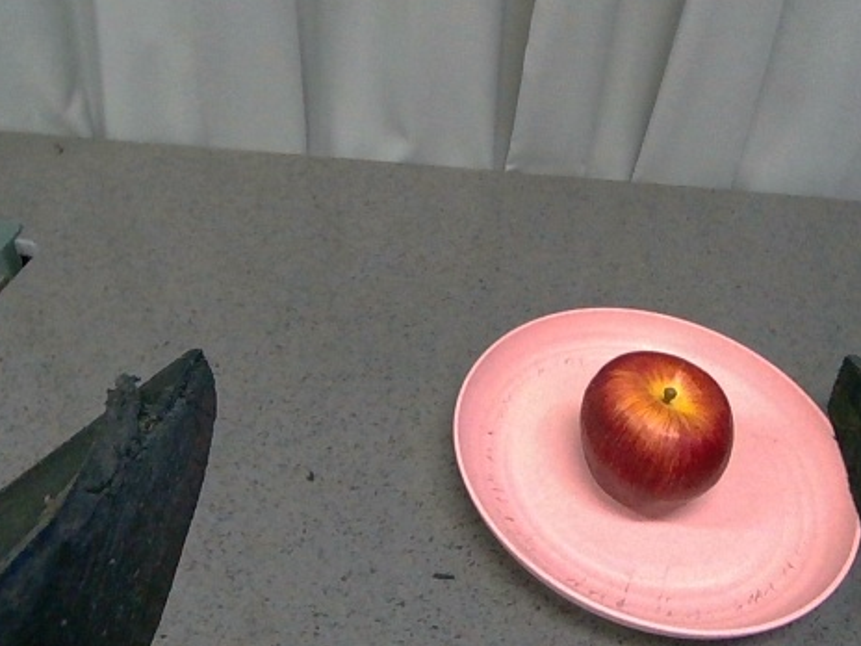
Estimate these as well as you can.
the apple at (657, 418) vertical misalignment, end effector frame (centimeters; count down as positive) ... 19.5
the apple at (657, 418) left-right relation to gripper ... right
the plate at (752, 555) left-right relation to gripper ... right
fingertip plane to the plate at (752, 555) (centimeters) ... 17.4
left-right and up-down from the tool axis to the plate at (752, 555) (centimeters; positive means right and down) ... (15.0, 26.9)
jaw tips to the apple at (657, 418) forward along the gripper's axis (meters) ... 0.199
